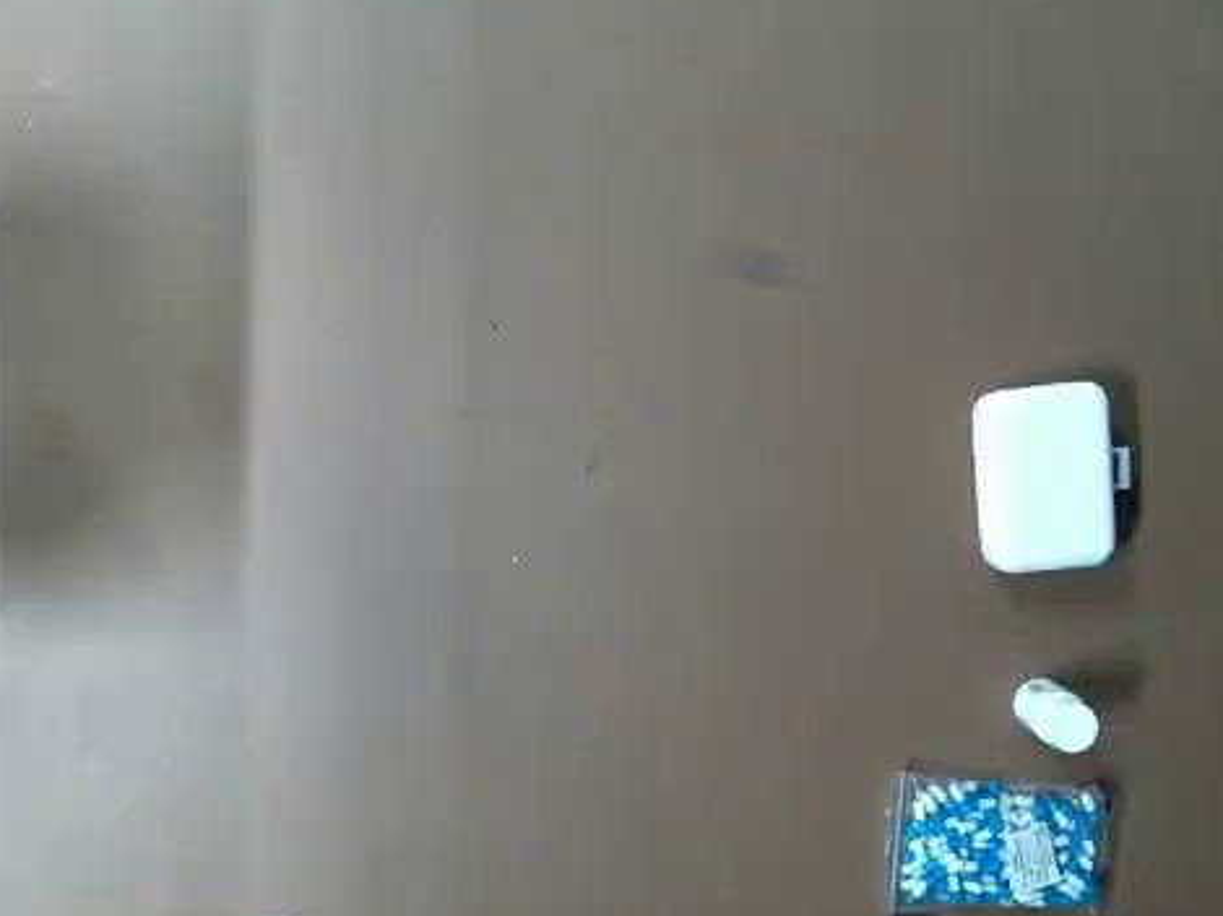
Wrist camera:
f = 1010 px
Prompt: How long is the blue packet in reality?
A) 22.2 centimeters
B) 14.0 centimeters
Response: B

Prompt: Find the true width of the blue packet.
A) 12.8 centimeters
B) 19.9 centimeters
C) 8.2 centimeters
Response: C

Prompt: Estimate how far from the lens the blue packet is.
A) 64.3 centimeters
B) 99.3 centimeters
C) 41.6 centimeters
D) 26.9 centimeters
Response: A

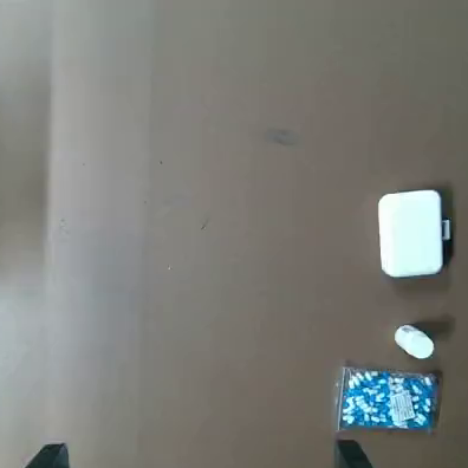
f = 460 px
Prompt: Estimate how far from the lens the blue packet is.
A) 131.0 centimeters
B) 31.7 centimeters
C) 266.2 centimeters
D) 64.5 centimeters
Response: D

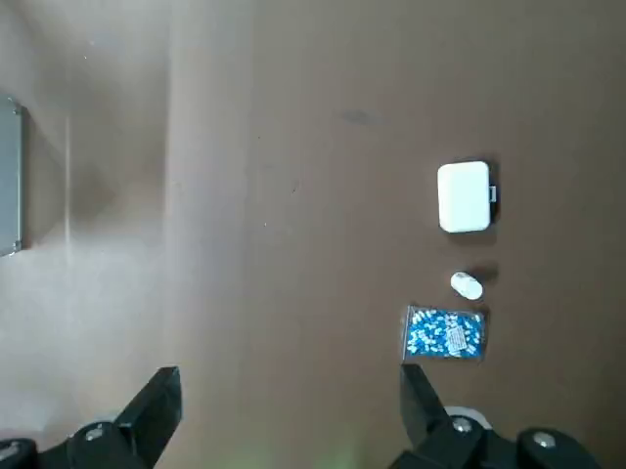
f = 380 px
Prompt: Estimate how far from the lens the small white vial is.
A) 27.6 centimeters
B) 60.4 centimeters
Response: B

